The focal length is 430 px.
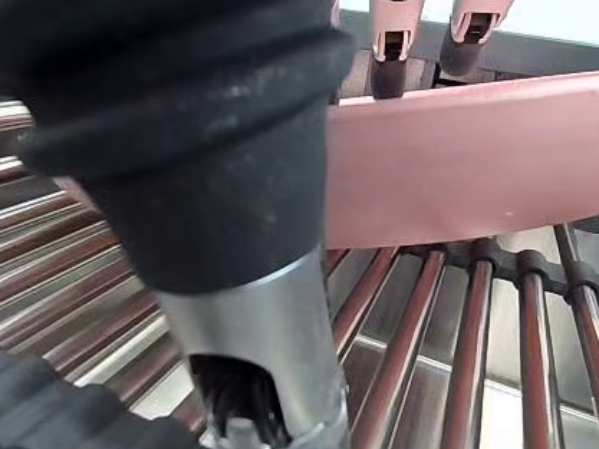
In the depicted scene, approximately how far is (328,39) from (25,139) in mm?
35

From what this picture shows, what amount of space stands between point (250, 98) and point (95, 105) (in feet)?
0.050

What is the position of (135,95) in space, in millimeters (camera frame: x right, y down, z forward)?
(-16, -13, 43)

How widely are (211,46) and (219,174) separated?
13mm

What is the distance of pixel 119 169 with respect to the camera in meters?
0.045

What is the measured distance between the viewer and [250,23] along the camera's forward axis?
0.045 metres

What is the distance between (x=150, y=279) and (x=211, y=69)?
2.7 centimetres

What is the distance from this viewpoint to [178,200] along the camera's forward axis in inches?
1.88

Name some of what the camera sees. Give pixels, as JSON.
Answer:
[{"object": "wire rack", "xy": [532, 372]}]

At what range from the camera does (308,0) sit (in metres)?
0.048

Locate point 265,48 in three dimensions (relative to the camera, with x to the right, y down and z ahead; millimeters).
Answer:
(-4, -19, 46)

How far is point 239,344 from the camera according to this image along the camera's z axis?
57 mm

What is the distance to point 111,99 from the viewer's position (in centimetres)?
4.3

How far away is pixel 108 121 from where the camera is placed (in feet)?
0.142

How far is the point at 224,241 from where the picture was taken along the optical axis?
5.1cm
